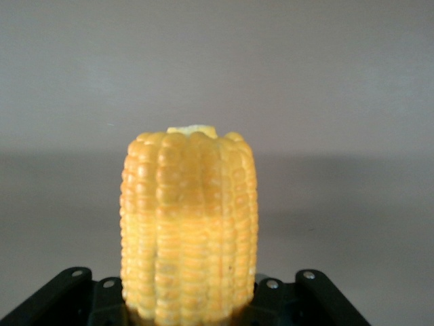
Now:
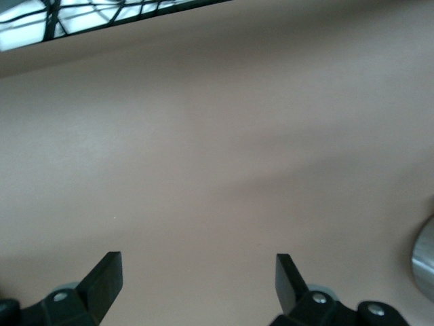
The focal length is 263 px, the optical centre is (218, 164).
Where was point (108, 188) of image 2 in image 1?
[112, 73]
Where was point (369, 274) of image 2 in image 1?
out of view
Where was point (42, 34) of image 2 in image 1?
out of view
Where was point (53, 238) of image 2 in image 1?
[18, 128]
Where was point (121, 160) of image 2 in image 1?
[144, 34]
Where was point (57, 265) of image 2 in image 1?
[14, 169]
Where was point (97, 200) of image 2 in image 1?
[93, 87]
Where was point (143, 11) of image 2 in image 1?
out of view
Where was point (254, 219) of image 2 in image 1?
[318, 185]
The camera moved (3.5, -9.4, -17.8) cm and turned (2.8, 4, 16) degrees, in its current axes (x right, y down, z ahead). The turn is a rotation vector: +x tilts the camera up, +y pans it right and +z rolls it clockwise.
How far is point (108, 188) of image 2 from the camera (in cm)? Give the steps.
Match in image 1: (112, 73)
Lens distortion: small
Without the rotation = (112, 73) rotated by (-2.8, -4, -16) degrees = (72, 120)
Parallax in y = 120 - 188 = -68 px
Pixels from centre = 120 - 164 = -44 px
Depth = (focal length × move down - pixels from centre × move ahead) / parallax = (263 × (-9.4) - (-44) × (-17.8)) / (-68) = (-2472.2 - 783.2) / (-68) = -3255.4 / (-68) = 47.9 cm
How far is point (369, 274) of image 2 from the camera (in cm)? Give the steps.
Match in image 1: out of view, so can't triangulate
Depth by eye ≈ 53.0 cm
